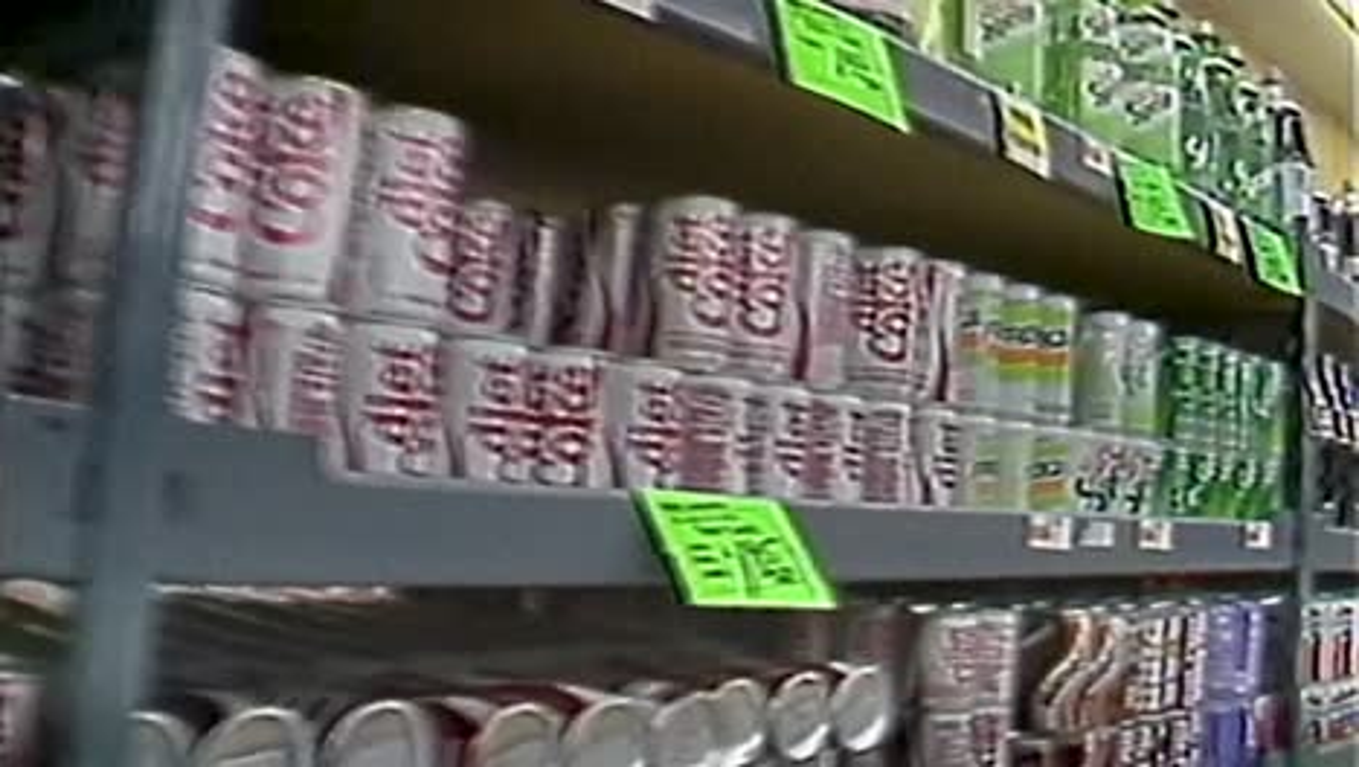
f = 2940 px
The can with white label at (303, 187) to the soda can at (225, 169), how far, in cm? 6.4 cm
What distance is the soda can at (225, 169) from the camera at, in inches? 64.7 in
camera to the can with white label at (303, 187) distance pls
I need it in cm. 169.5 cm
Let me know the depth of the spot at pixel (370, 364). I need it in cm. 172.8 cm
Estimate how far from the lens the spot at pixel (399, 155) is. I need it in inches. 69.8 in
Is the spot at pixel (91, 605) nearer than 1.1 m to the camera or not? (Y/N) N
